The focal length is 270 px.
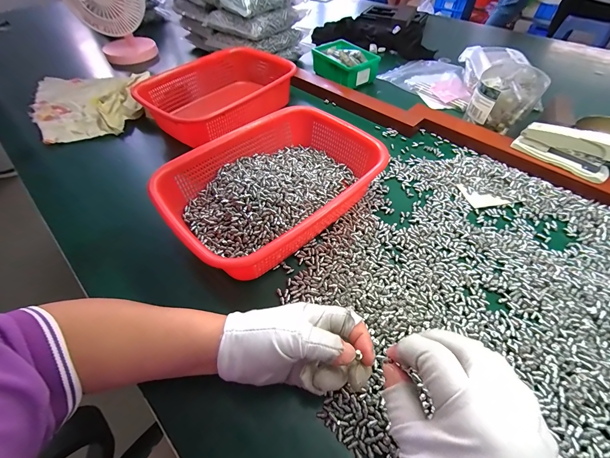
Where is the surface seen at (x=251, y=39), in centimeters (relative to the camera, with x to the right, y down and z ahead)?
(-12.3, -44.0, 62.5)

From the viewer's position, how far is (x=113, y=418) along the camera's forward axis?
0.47m

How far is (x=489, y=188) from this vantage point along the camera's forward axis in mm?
409

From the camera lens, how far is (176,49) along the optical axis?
3.736ft

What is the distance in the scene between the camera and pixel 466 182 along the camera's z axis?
1.372 feet

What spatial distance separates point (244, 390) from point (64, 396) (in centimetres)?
15.0

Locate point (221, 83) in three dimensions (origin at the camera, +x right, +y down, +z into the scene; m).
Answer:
(-0.199, -0.344, 0.638)

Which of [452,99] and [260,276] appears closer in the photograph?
[260,276]

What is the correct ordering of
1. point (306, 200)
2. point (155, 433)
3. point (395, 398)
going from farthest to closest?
point (155, 433), point (306, 200), point (395, 398)

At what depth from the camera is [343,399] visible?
0.814ft

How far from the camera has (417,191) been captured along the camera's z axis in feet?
1.38

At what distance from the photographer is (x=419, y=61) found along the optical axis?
69.6 cm

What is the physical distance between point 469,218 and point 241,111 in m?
0.41

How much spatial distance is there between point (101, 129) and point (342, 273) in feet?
1.78

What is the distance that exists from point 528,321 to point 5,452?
0.46 m

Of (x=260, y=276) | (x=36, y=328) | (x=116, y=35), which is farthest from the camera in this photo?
(x=116, y=35)

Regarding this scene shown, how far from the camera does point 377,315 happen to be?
291 mm

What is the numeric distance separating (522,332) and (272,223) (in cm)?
30.0

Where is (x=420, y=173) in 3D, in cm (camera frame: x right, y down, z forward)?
(18.8, -9.1, 43.9)

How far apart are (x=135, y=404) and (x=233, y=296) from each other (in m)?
0.36

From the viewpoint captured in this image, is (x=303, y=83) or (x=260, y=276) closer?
(x=260, y=276)

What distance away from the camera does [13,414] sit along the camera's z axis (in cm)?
18.9

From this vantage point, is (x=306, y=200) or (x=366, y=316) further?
(x=306, y=200)
